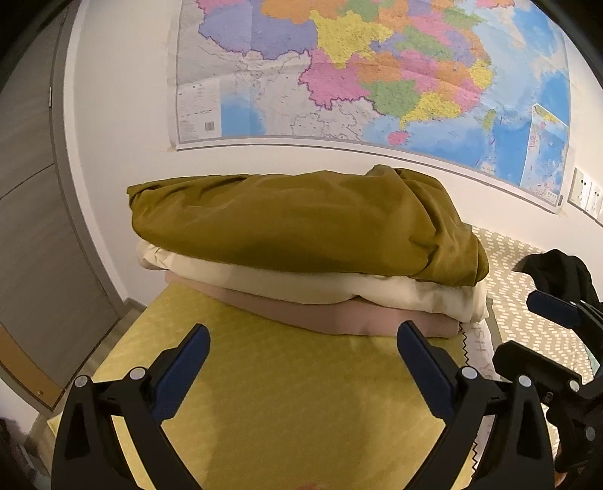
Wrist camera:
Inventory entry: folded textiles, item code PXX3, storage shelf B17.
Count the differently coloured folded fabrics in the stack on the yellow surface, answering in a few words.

Three folded fabrics

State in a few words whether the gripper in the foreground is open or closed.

It is open

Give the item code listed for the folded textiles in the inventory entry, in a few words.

PXX3

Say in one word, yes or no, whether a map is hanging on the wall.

Yes

What depth would a depth sensor at the camera report for the spot at (273, 391)?

7.0 inches

